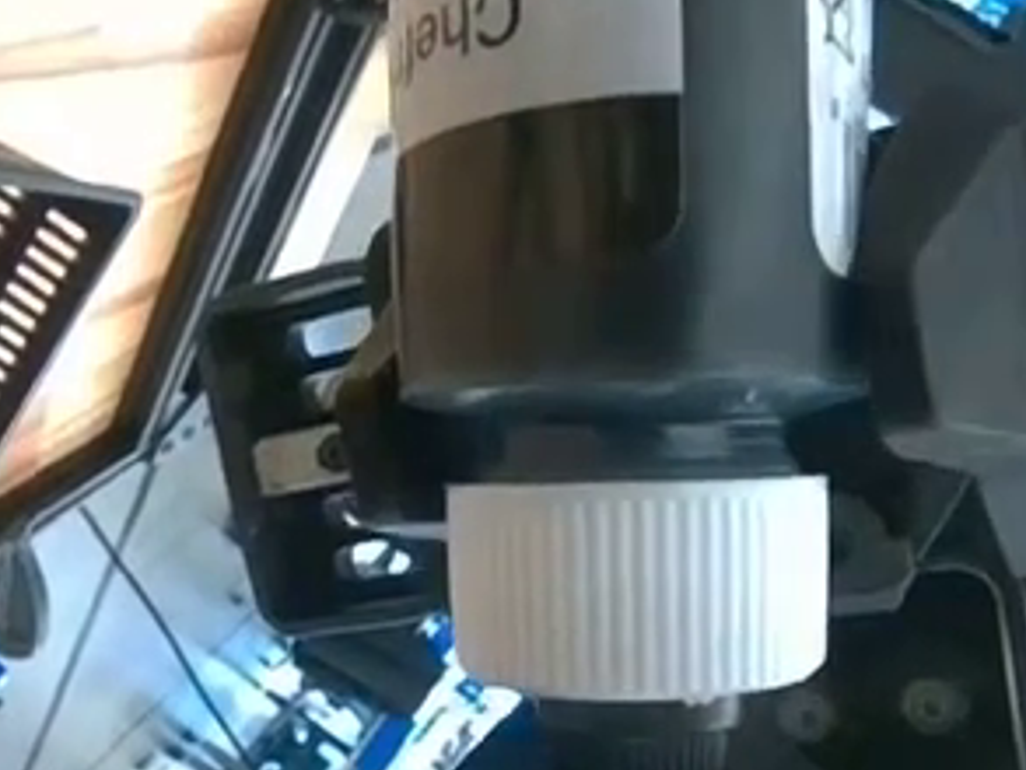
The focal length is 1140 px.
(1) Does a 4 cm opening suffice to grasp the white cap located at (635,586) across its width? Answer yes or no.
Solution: yes
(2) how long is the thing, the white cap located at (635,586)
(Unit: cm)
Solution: 3.0 cm
